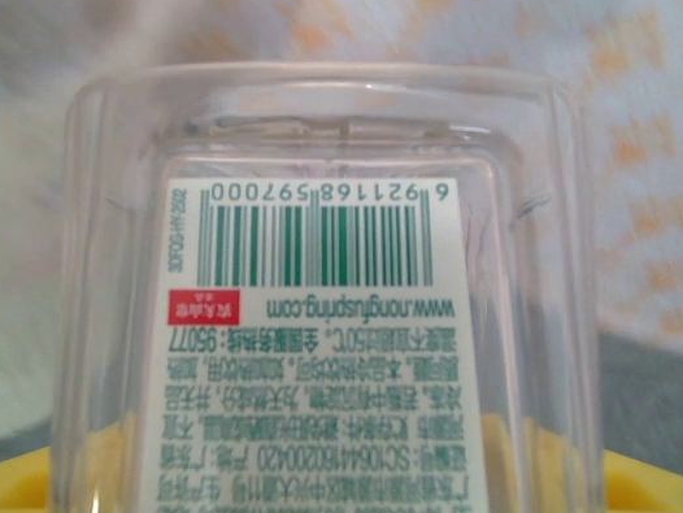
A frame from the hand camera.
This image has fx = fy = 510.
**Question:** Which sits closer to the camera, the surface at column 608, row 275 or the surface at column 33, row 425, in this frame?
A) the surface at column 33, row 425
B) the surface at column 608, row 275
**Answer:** A

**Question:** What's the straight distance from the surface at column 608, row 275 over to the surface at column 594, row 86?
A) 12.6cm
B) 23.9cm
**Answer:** B

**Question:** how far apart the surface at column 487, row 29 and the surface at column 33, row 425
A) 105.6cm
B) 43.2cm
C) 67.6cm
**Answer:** B

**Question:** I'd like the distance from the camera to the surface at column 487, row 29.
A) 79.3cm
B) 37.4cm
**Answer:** B

